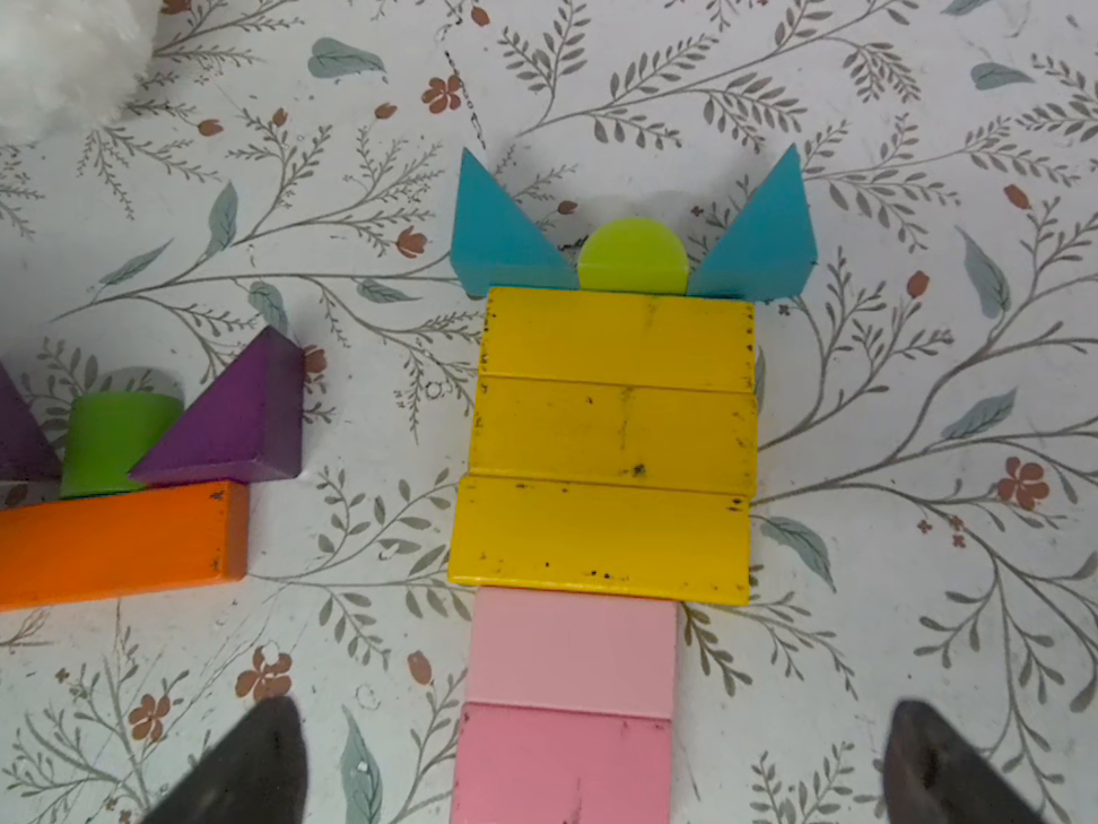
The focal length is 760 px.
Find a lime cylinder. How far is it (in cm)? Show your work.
Location: (634, 258)
Edges: (581, 252), (687, 258)
Size in pixels = sqrt((687 - 581)^2 + (258 - 252)^2) = 106 px
True size: about 3.4 cm
Distance from the camera = focal length * true size / size in pixels = 760 * 3.4 / 106 = 24.4 cm
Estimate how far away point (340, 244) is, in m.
0.282
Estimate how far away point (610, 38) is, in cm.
30.6
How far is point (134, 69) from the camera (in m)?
0.270
